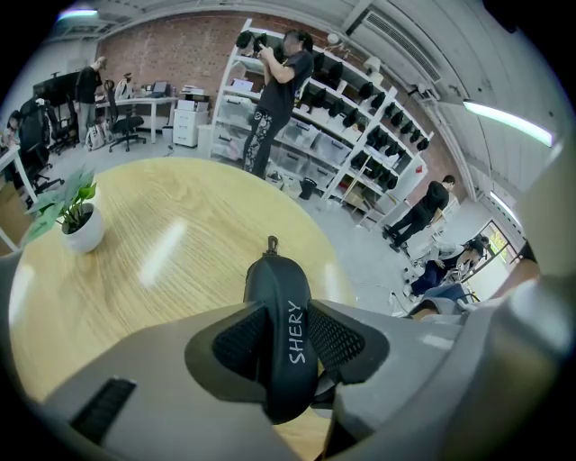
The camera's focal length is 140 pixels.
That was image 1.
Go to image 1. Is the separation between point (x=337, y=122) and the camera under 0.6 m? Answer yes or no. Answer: No.
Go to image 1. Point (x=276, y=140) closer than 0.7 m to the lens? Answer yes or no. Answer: No.
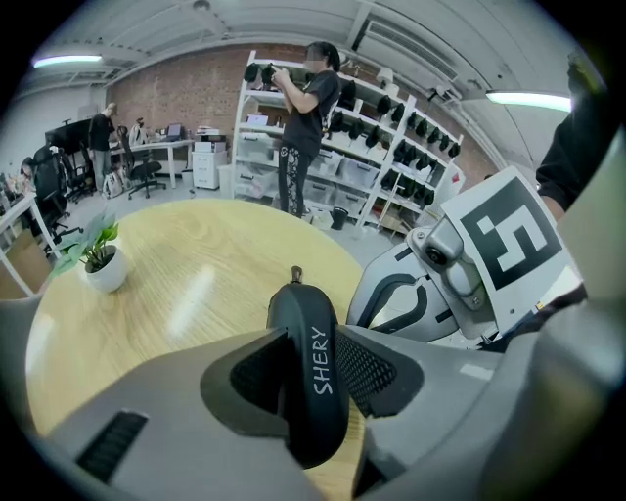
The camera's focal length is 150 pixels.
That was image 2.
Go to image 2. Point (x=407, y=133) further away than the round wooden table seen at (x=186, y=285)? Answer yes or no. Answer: Yes.
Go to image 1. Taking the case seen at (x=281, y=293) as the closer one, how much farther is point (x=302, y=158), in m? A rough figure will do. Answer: About 1.75 m.
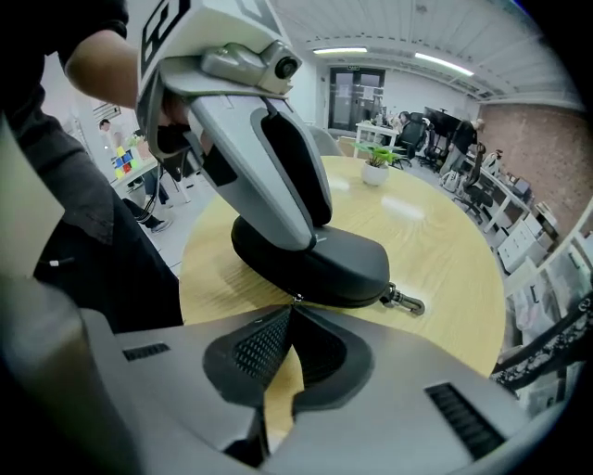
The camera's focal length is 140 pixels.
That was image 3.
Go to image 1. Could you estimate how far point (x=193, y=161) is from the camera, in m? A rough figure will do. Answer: About 0.28 m.
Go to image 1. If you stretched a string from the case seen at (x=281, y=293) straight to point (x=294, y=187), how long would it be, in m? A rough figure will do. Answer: About 1.93 m.
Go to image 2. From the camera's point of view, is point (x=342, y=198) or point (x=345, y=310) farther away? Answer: Point (x=342, y=198).
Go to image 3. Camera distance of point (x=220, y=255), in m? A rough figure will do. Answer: About 0.17 m.
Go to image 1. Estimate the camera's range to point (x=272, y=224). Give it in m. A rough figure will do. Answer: About 0.25 m.
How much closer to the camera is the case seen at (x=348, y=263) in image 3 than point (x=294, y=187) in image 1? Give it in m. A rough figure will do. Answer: 1.81 m.
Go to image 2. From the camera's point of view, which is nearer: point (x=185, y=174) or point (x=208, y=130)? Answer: Point (x=208, y=130).
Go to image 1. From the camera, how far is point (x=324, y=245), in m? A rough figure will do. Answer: About 0.27 m.
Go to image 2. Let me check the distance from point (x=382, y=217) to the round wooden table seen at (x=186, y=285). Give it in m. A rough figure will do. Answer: About 2.42 m.
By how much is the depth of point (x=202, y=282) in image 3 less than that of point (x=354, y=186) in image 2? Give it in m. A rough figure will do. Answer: 1.75 m.
